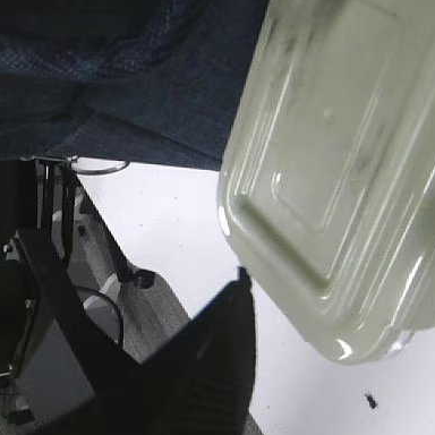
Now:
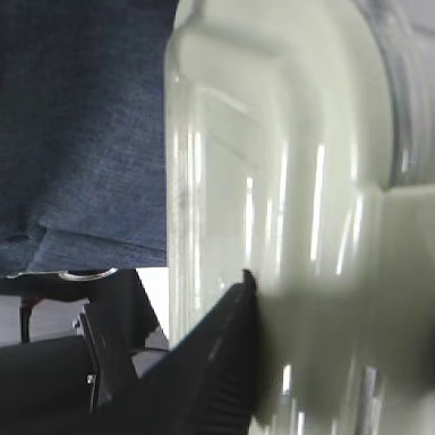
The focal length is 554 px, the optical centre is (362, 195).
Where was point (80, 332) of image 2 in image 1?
[13, 257]
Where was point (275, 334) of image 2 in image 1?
moved
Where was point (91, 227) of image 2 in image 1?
[141, 117]
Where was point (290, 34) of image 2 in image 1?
out of view
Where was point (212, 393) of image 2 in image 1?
on the gripper
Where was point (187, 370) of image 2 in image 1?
on the gripper
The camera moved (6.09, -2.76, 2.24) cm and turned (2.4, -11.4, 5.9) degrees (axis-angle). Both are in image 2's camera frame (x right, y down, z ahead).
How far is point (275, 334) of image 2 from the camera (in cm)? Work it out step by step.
Same point in image 1: it moved, so can't triangulate
Depth ≈ 10.4 cm
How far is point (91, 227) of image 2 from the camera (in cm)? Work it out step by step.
Same point in image 1: (141, 117)
Lens distortion: small
Corrected for the turn = (141, 117) rotated by (-2.4, 11.4, -5.9) degrees = (256, 161)
Disparity in x = 256 - 91 = 165 px
Pixels from centre = 256 - 362 = -106 px
Depth = (focal length * move right - pixels from centre * move ahead) / disparity = (554 * 6.09 - (-106) * 2.24) / 165 = (3373.86 - (-237.44)) / 165 = 3611.3 / 165 = 21.9 cm
